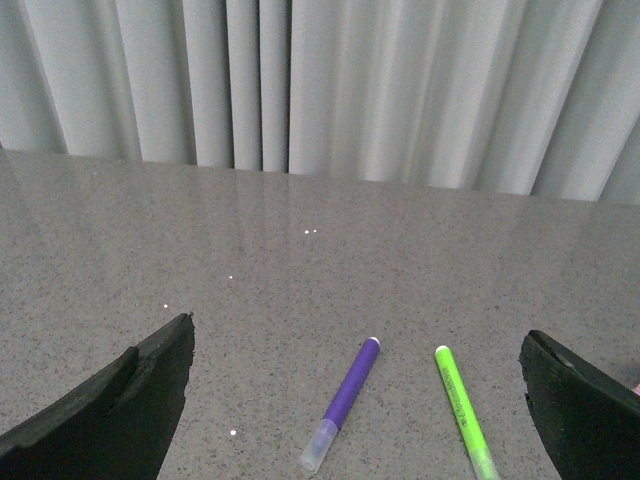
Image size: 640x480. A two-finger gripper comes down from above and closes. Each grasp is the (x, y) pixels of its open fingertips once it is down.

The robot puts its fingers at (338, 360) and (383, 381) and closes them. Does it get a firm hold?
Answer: Yes

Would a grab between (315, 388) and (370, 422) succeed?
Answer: Yes

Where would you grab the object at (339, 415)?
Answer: [[330, 380], [370, 399]]

